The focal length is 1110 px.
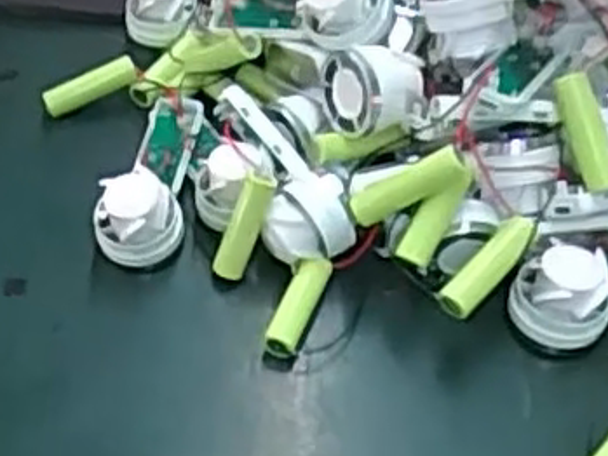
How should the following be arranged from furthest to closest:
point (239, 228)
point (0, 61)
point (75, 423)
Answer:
point (0, 61) > point (239, 228) > point (75, 423)

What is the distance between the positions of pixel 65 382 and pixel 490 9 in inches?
9.72

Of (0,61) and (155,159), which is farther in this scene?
(0,61)

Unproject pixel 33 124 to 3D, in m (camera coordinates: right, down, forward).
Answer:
(-0.145, -0.056, 0.583)

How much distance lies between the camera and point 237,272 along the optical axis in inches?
20.70

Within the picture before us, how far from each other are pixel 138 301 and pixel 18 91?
16.3cm

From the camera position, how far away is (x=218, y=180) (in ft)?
1.697

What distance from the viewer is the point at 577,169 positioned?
0.510m

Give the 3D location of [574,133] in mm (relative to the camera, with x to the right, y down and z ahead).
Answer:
(114, -41, 496)

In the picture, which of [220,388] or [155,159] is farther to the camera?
[155,159]

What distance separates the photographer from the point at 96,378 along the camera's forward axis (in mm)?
484

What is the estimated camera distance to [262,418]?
46.7 centimetres

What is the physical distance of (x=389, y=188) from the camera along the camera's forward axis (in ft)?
1.611

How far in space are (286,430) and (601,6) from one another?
0.226m

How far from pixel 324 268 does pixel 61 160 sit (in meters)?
0.148

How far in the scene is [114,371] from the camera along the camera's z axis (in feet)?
1.599

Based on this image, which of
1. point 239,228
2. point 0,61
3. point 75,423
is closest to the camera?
point 75,423

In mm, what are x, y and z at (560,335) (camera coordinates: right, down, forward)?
(105, 44, 487)

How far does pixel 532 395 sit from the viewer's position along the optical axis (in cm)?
49.2

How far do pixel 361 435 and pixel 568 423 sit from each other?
84 millimetres

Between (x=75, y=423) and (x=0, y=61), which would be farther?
(x=0, y=61)

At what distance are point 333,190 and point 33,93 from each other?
18.8 cm

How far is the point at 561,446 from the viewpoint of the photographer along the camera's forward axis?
0.471 meters
